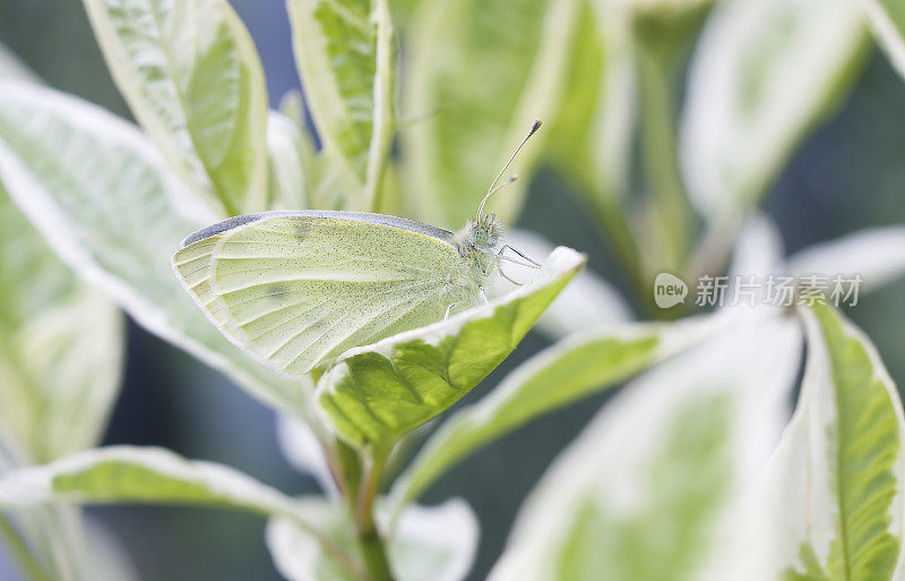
### I need to know which of the pointed leaf at (540,393) and the spot at (803,117) is farther from the camera.
[A] the pointed leaf at (540,393) [B] the spot at (803,117)
[B]

### What's the distance to the spot at (653,96) from the camera position?
[A] 3 inches [B] 7 inches [C] 4 inches
[B]

### Report the depth value at the spot at (14,239).
[A] 12 inches [B] 3 inches [C] 6 inches
[C]

### Checking: how far is the spot at (809,455) from my camera right now?
[A] 7 inches [B] 21 inches [C] 4 inches [D] 12 inches
[C]

### Please compute the straight-line distance between the spot at (803,117) and the spot at (809,455).
[A] 3 inches [B] 2 inches
[A]

